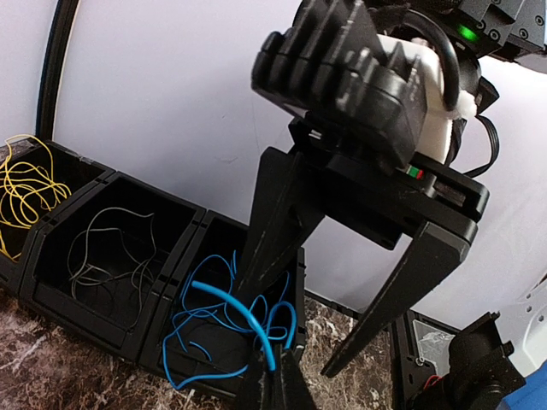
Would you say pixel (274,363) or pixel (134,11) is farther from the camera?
pixel (134,11)

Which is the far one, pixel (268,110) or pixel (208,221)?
pixel (268,110)

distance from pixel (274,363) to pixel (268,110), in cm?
34.8

